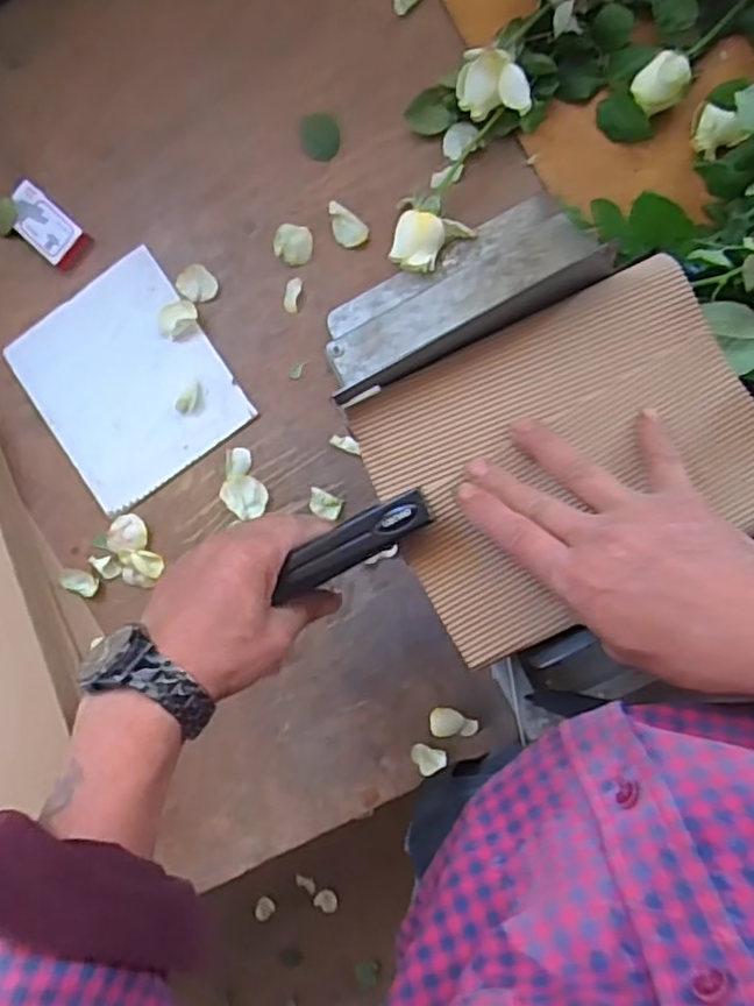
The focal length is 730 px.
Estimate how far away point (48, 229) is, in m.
0.614
